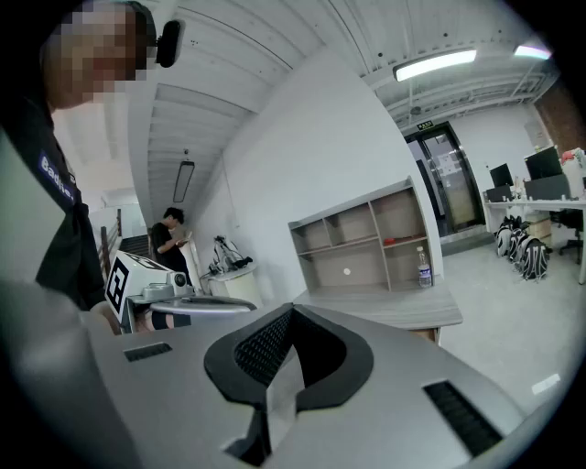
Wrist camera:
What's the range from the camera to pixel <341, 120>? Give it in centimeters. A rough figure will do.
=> 82 centimeters
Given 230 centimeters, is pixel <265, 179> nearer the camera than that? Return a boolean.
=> true
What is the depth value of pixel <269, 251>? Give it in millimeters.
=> 1529 millimeters
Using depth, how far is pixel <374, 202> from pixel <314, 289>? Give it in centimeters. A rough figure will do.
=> 83 centimeters
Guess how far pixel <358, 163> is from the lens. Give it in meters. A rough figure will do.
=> 0.83 meters
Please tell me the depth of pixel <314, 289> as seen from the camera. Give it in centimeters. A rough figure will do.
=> 114 centimeters
